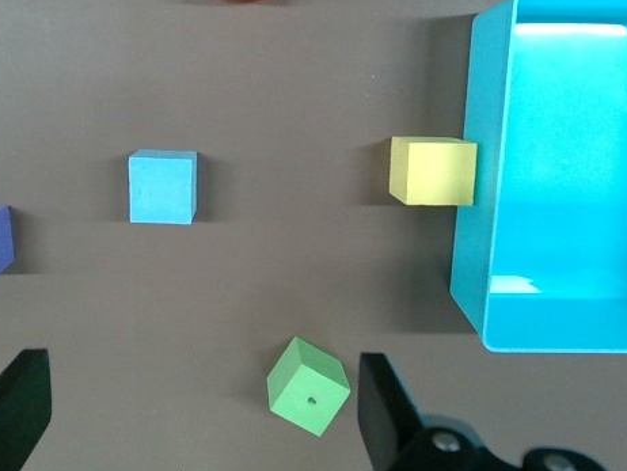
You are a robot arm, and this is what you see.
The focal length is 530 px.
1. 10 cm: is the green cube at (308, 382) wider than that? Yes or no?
no
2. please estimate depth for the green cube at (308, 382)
52.7 cm
